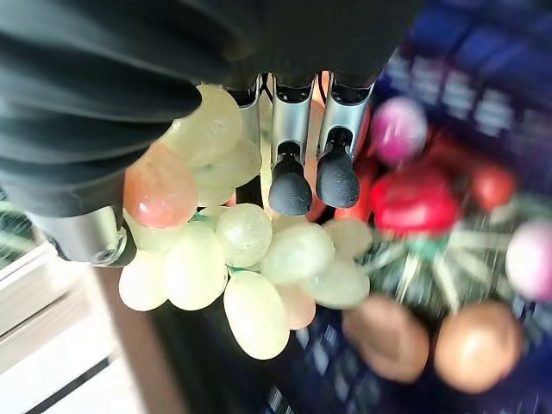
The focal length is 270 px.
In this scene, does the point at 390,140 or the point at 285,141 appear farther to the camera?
the point at 390,140

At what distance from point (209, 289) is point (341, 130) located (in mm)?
88

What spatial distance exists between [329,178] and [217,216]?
50 millimetres

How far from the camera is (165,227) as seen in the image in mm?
86

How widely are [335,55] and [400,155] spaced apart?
265 millimetres

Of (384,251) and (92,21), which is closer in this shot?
(92,21)

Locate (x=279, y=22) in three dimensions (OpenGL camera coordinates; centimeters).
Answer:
(0.3, 4.1, -5.7)

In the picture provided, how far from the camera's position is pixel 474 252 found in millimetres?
296

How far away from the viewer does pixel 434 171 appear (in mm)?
281

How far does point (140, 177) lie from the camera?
3.09 inches

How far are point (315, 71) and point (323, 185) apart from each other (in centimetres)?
4.9

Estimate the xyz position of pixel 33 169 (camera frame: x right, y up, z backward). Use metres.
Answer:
(-0.042, 0.009, -0.050)

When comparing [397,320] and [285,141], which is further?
[397,320]

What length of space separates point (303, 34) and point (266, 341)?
0.092 metres

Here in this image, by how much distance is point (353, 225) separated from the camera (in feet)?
0.428

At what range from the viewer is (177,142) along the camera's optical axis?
0.087 meters

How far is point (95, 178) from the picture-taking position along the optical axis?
0.057 metres

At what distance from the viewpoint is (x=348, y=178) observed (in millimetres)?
115

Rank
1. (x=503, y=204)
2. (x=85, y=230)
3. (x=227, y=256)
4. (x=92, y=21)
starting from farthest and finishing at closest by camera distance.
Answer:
(x=503, y=204) → (x=227, y=256) → (x=85, y=230) → (x=92, y=21)

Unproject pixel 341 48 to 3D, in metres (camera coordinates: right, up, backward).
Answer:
(0.020, 0.044, -0.070)

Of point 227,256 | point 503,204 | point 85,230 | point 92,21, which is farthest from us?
point 503,204

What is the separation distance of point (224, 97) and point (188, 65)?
48 millimetres

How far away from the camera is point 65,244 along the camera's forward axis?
0.072m
